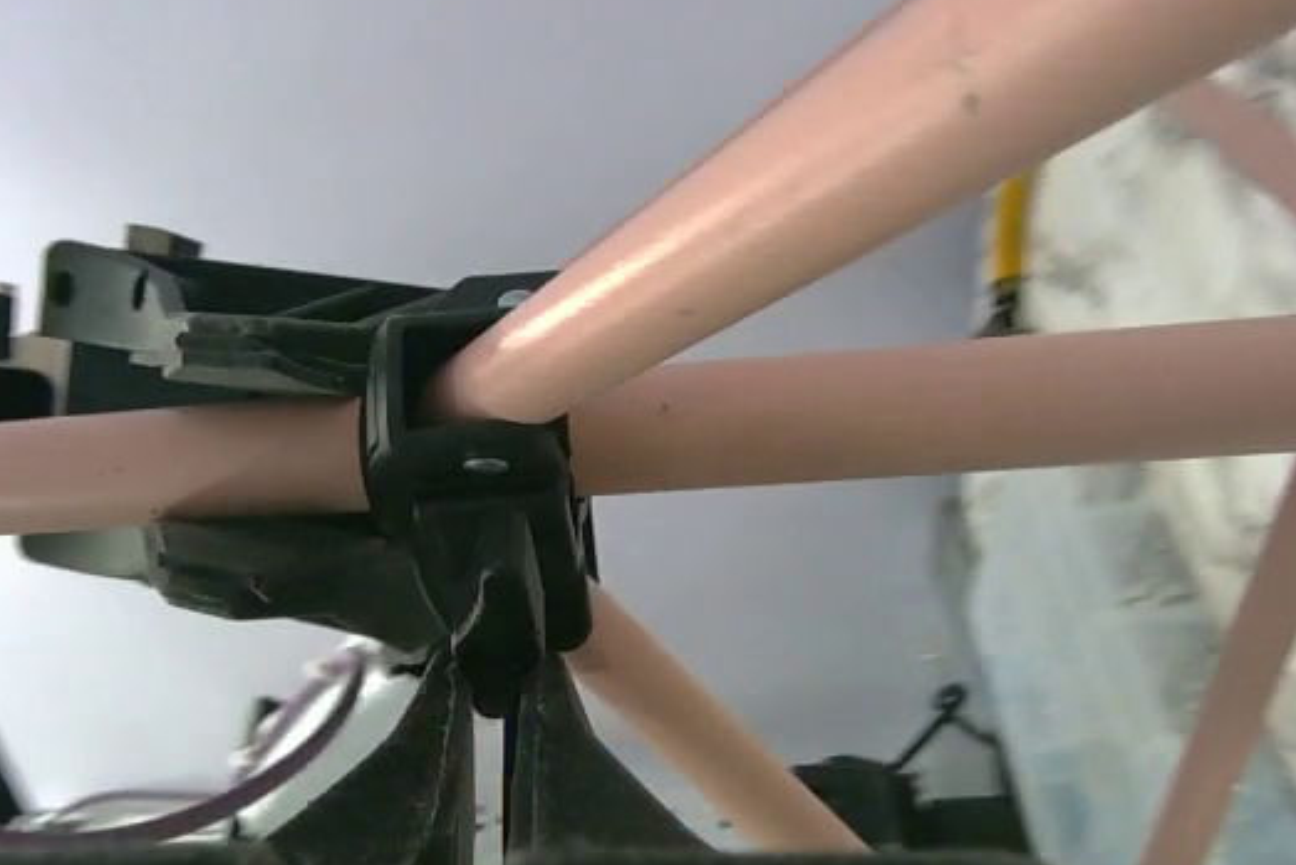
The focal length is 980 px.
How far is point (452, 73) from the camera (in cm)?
60.4
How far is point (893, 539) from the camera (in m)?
0.77
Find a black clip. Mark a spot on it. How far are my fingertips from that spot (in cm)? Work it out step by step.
Where the fingertips would meet: at (514, 670), depth ≈ 14.9 cm
Black clip: at (472, 496), depth ≈ 13.1 cm
Ahead = object depth - fingertip depth = 13.1 - 14.9 = -1.8 cm
Right of the fingertips ≈ -0.5 cm
Down from the fingertips ≈ -2.6 cm
Straight-line distance = sqrt(ahead^2 + right^2 + down^2) = sqrt((-1.8)^2 + (-0.5)^2 + (-2.6)^2) = 3.2 cm
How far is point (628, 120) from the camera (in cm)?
61.0
